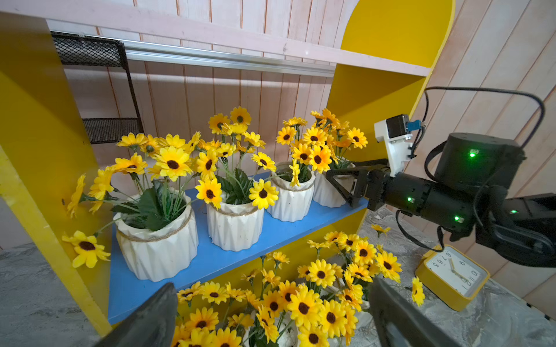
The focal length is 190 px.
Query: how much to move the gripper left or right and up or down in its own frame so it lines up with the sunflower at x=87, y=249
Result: Left by 16.1 centimetres, down by 4.1 centimetres
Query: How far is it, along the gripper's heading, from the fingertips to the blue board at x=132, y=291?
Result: 9.1 centimetres
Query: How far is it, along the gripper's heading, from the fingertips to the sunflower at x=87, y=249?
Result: 6.2 centimetres
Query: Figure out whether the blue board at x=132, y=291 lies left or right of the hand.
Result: Left
